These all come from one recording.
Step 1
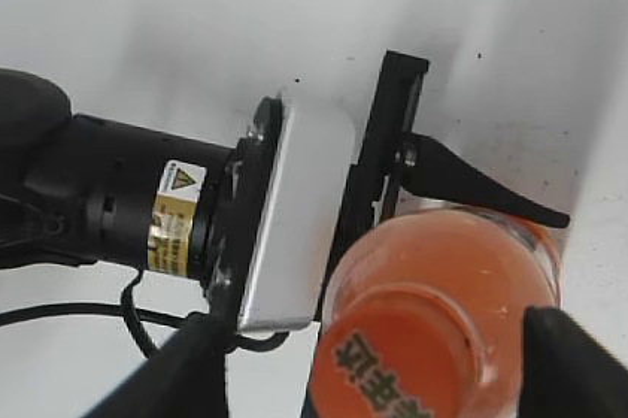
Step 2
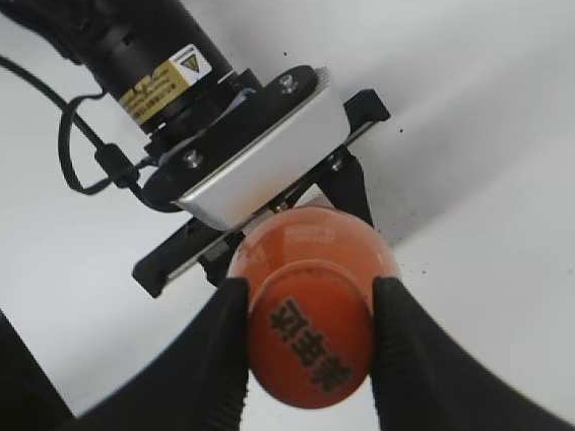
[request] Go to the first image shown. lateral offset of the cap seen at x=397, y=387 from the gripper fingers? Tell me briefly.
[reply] Maybe 4 mm to the right.
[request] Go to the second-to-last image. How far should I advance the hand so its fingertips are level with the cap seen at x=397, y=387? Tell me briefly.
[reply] Around 6 mm forward.
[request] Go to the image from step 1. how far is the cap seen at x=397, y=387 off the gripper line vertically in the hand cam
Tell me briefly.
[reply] Offset is 9 mm down.
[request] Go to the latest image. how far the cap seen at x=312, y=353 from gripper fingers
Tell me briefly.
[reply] 17 mm.
